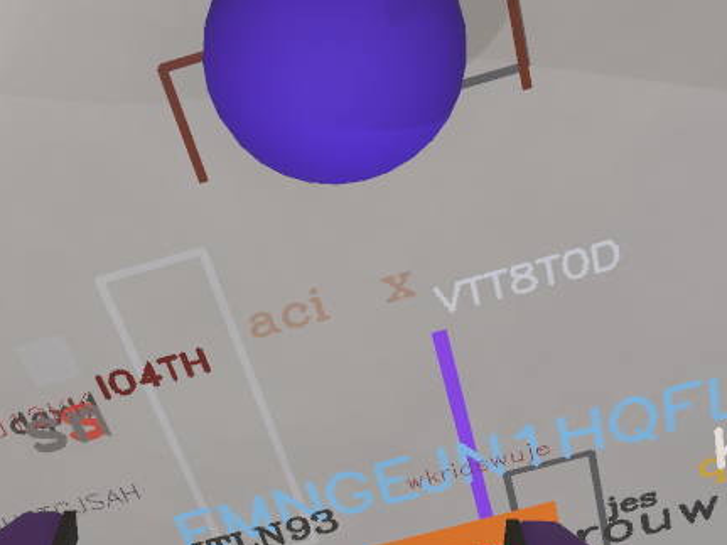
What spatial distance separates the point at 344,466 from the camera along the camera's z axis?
0.37 meters

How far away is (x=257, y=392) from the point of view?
1.139 ft

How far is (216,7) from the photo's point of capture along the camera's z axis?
235mm

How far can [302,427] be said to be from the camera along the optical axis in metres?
0.36

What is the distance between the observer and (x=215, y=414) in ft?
1.15

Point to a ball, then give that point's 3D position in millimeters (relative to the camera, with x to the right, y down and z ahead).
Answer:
(334, 49), at (-6, -49, 220)

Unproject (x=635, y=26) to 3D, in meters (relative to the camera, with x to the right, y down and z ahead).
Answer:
(0.079, -0.072, 0.295)

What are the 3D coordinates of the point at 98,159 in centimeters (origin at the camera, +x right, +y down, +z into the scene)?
(-8.0, -3.4, 29.4)

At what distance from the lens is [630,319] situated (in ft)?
1.15

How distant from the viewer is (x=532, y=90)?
0.988ft

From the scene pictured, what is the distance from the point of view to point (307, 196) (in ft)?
1.02
